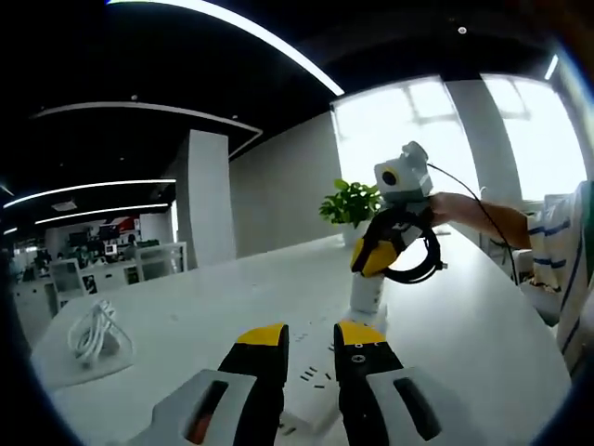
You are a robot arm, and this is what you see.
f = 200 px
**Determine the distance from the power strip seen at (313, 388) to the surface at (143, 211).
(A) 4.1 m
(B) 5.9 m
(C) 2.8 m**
B

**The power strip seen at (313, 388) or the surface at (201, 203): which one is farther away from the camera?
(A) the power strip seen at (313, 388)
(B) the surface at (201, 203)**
B

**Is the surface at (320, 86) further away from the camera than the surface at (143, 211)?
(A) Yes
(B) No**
B

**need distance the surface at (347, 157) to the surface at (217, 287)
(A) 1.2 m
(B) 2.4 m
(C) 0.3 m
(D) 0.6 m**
B

